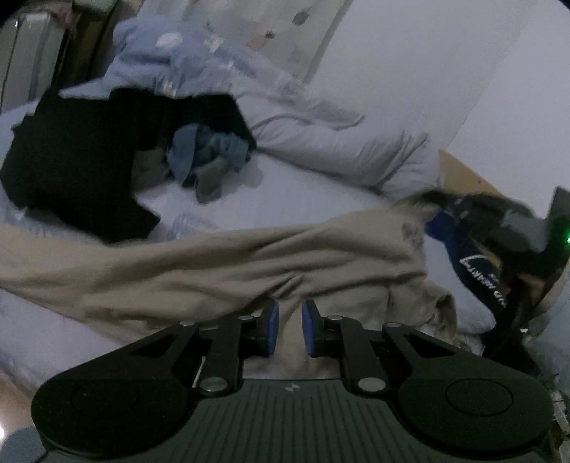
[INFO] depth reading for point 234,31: 37.6 inches
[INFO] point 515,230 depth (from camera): 7.4 inches
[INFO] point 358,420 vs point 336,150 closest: point 358,420
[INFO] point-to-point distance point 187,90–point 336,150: 19.2 inches
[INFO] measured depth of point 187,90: 24.3 inches
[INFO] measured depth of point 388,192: 41.2 inches
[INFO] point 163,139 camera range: 16.8 inches
